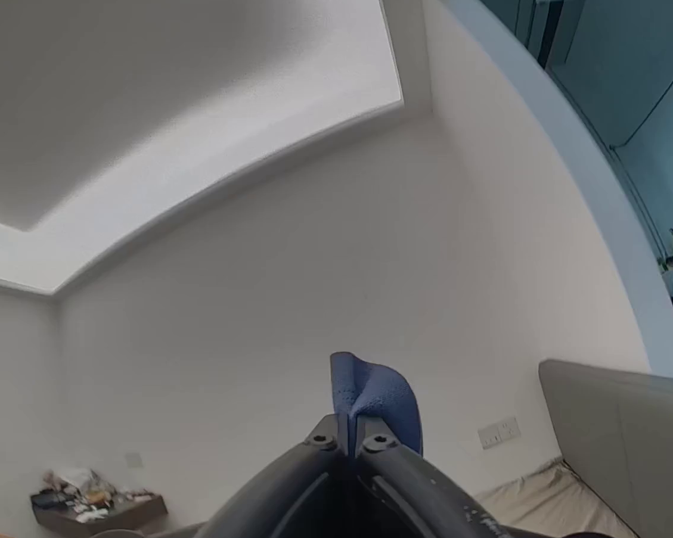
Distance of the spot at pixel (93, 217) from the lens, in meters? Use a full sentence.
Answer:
The camera is separated from the spot at pixel (93, 217) by 1.990 meters.
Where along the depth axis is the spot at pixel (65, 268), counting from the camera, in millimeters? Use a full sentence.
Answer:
From the viewpoint of this photo, the spot at pixel (65, 268) is 2177 millimeters away.
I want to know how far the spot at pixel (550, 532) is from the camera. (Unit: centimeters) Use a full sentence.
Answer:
In camera coordinates, the spot at pixel (550, 532) has a depth of 70.0 centimeters.
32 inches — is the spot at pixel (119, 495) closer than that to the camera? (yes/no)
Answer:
no
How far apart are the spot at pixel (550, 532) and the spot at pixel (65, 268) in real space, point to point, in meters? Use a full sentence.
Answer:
The vector from the spot at pixel (550, 532) to the spot at pixel (65, 268) has a length of 3.320 meters.
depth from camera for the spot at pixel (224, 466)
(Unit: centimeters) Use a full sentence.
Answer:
The distance from the camera to the spot at pixel (224, 466) is 158.5 centimeters.
